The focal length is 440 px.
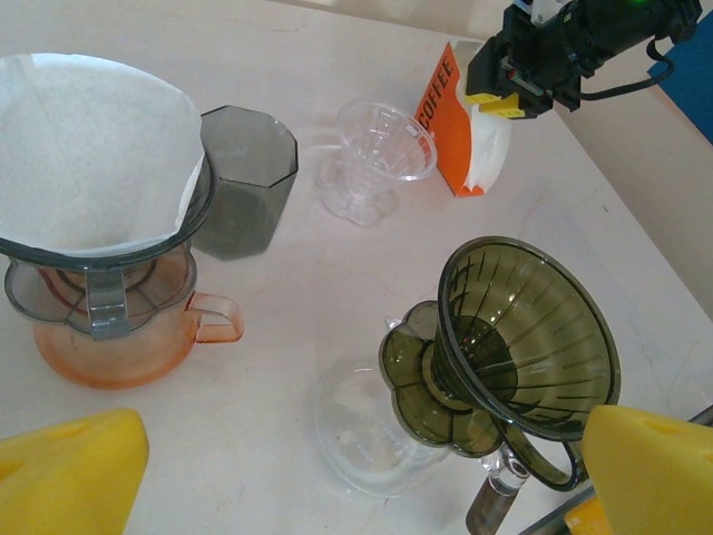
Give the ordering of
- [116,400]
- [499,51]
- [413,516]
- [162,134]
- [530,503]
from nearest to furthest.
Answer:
[162,134]
[116,400]
[413,516]
[530,503]
[499,51]

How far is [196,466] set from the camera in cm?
28.9

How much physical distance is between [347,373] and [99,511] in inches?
11.52

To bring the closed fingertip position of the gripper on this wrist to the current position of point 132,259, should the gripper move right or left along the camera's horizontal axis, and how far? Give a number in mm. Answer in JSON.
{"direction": "left", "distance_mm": 93}

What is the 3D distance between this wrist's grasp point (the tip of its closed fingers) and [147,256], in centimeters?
12.9

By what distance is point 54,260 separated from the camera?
6.78 inches

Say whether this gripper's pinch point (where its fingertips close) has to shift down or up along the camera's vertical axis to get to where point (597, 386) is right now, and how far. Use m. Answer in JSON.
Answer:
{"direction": "down", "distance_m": 0.026}

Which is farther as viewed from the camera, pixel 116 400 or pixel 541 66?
pixel 541 66

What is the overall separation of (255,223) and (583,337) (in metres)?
0.243

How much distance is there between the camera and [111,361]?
0.298 meters

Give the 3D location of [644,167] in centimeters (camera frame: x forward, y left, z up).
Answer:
(74.5, -49.4, 17.0)

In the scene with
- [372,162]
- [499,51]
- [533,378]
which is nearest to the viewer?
[533,378]

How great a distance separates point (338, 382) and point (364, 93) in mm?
403

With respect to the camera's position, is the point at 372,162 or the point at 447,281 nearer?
the point at 447,281

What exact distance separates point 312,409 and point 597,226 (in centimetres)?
52.7

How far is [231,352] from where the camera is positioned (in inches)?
13.30

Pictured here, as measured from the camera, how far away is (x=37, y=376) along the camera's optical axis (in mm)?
280

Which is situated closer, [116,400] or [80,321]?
[80,321]

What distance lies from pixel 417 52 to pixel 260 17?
25.8cm

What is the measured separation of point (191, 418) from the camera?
0.303 meters

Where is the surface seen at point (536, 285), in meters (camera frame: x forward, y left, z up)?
(0.251, -0.103, -0.011)

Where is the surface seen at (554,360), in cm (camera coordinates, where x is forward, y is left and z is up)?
(24.7, -11.2, -5.3)

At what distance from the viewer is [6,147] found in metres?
0.167

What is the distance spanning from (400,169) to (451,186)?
12.1 centimetres

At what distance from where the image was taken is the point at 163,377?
30.9 centimetres

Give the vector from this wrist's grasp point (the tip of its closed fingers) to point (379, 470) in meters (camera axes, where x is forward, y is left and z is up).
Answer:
(0.241, -0.016, -0.122)

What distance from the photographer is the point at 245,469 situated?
11.79 inches
